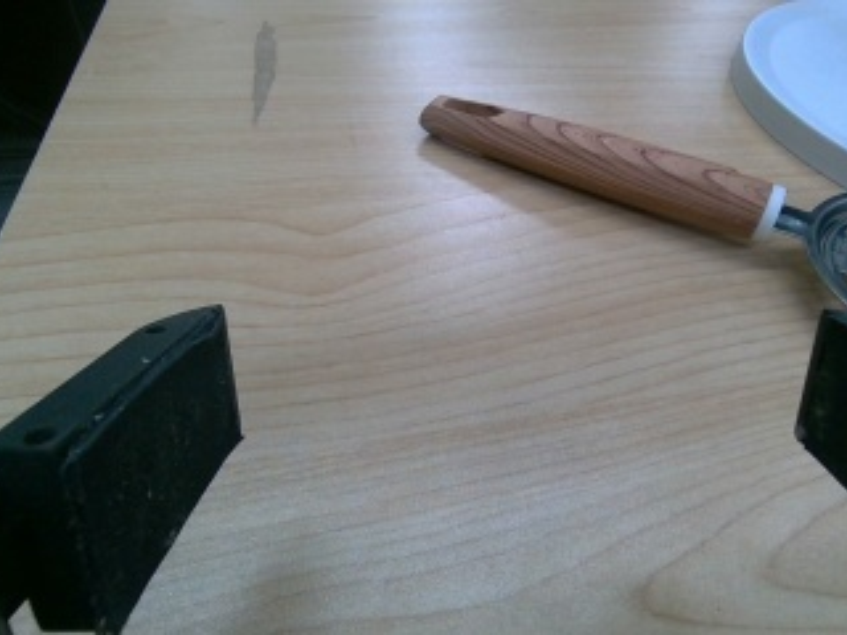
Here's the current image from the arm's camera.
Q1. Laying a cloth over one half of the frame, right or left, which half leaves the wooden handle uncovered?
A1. left

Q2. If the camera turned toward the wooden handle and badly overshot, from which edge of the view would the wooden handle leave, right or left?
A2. left

